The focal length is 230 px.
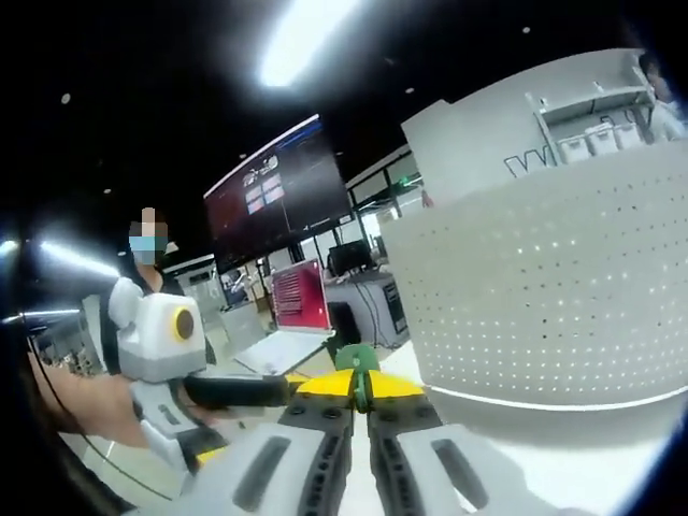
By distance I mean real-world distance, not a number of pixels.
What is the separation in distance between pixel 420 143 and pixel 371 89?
1.025 meters

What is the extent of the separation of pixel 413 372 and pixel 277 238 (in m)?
0.551

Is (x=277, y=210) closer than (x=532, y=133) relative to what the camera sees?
Yes

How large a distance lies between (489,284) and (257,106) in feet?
8.239

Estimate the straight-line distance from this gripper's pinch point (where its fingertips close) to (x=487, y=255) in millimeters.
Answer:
237

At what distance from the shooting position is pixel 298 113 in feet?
6.877

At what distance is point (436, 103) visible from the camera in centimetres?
230.6

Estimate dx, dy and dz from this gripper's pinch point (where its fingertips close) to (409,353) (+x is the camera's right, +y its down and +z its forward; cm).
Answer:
(14.7, 21.6, 51.6)

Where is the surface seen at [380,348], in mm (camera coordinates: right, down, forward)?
(276, 1020, 2602)

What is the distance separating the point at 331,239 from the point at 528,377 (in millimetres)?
5602

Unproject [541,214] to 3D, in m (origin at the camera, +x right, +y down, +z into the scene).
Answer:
(0.223, -0.060, 0.204)

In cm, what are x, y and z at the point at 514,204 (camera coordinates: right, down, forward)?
(19.7, -7.4, 22.9)

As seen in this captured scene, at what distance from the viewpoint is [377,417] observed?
63mm

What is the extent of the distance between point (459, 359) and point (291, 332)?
0.641 metres

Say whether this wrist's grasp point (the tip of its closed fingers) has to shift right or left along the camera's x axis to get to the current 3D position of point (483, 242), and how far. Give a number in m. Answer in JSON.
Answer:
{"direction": "right", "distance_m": 0.162}

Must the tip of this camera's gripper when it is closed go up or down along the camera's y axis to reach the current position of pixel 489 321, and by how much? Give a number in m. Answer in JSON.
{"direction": "down", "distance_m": 0.033}

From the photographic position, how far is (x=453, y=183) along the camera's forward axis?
251.8 cm

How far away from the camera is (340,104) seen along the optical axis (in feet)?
7.058

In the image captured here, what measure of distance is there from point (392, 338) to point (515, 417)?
2446mm

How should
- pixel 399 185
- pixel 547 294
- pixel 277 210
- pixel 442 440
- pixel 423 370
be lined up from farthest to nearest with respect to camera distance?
pixel 399 185
pixel 277 210
pixel 423 370
pixel 547 294
pixel 442 440

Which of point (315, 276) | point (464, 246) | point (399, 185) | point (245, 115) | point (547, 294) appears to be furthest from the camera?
point (399, 185)

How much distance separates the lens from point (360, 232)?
202.83 inches

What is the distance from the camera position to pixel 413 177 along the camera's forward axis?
371.8 centimetres

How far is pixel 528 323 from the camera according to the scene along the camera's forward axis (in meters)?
0.247

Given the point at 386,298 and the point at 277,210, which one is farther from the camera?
the point at 386,298

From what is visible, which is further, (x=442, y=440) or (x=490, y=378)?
(x=490, y=378)

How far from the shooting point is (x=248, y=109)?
1732 mm
